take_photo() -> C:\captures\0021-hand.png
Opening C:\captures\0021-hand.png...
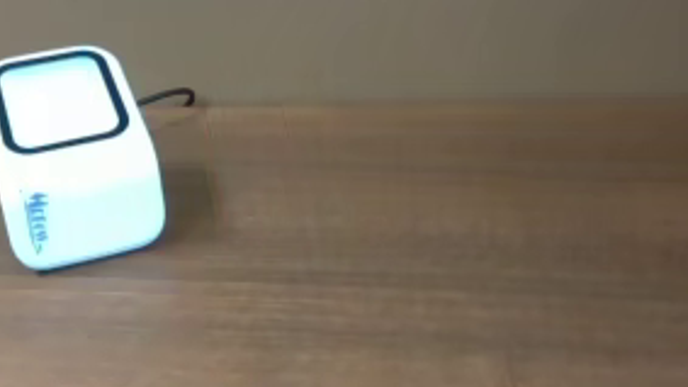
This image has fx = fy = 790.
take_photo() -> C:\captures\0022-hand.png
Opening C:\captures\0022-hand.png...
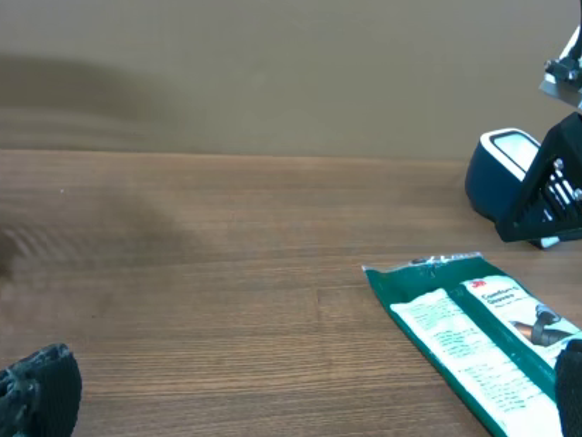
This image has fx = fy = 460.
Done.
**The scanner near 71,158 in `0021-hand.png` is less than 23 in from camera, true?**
Yes.

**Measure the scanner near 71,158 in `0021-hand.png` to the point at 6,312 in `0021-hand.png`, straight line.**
3.5 in.

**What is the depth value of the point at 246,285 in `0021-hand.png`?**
16.3 in.

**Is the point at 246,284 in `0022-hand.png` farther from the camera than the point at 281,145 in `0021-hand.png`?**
No.

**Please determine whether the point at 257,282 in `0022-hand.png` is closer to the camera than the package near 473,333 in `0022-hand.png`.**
No.

